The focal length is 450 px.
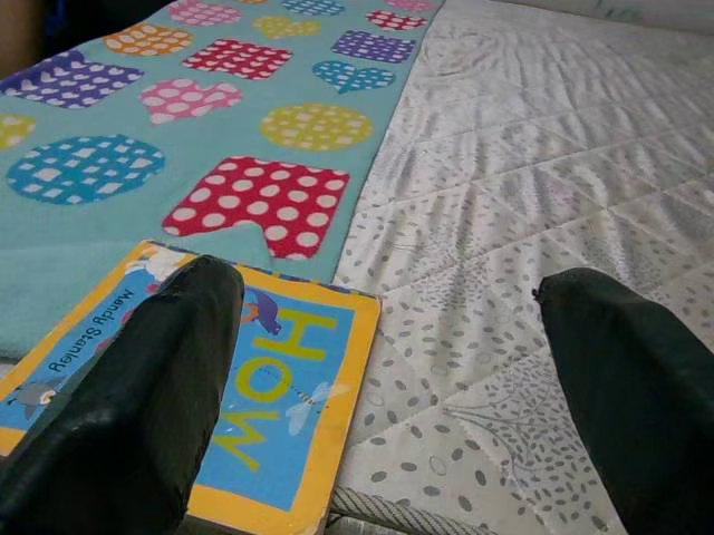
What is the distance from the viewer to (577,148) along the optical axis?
563 millimetres

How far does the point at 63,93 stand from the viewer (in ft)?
1.810

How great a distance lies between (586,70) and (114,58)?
2.545 ft

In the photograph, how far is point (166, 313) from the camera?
0.227 ft

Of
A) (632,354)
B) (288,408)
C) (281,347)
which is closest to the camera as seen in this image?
(632,354)

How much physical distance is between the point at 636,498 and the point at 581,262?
35.6 cm

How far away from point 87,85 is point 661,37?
3.929 feet

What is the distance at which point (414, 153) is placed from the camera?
0.514 meters

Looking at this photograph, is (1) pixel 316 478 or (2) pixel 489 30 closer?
(1) pixel 316 478

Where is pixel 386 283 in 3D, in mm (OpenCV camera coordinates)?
(22, 17, 353)

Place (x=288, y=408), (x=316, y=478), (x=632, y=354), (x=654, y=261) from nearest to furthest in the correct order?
(x=632, y=354), (x=316, y=478), (x=288, y=408), (x=654, y=261)

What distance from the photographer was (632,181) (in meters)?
0.513

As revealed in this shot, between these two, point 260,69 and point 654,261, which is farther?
point 260,69

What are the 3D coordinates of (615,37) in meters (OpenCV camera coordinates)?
(0.575, -0.505, 1.019)

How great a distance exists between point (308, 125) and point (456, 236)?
0.815 ft

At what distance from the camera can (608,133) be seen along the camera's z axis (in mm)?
609

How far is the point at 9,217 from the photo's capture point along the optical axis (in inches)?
14.26

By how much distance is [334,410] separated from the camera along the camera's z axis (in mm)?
252

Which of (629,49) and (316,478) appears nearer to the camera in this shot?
(316,478)

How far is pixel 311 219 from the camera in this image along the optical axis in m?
0.401

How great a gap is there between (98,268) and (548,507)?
12.66 inches

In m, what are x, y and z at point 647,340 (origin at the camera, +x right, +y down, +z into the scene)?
(0.043, 0.012, 0.068)

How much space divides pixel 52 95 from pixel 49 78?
2.17 inches
